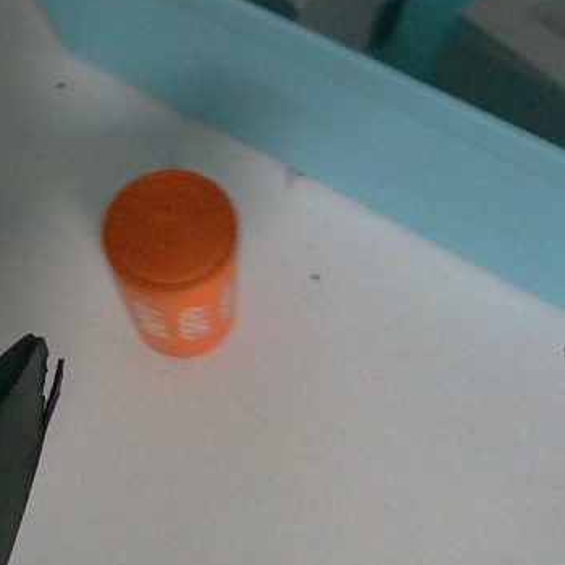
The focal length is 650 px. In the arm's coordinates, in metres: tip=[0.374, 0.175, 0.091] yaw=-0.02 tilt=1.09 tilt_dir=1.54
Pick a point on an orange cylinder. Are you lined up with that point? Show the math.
Orange cylinder: at (170, 225)
Spot straight below the gripper: (235, 496)
Error right in the picture: about -0.025 m
Error up in the picture: about 0.070 m
Picture right, in the arm's axes = (cos(yaw), sin(yaw)) = (cos(-0.02), sin(-0.02)) = (1.000, -0.020)
Picture up, in the arm's axes = (-sin(yaw), cos(yaw)) = (0.020, 1.000)
Move = error right * picture right + error up * picture up = -0.025 * (1.000, -0.020) + 0.070 * (0.020, 1.000) = (-0.024, 0.071) m
Target = tip + move = (0.374, 0.175) + (-0.024, 0.071) = (0.350, 0.246) m
Distance to move = sqrt((-0.024)^2 + 0.071^2) = 0.075 m
Lined up (within 0.02 m)? 0.075 >= 0.02, so no
